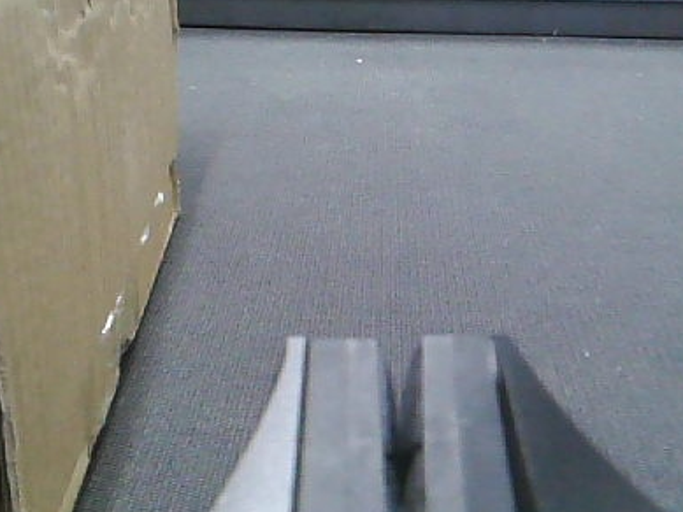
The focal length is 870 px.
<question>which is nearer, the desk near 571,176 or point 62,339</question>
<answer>Point 62,339 is the nearer one.</answer>
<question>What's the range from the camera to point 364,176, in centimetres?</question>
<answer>Approximately 58 cm.</answer>
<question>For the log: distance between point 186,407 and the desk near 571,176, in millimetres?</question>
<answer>roughly 321 mm</answer>
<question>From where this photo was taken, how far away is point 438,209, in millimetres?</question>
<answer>Around 530 mm.</answer>
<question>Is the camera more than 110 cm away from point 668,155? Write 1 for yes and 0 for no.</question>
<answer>0</answer>
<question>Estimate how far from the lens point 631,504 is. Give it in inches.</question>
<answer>About 3 in from the camera.</answer>
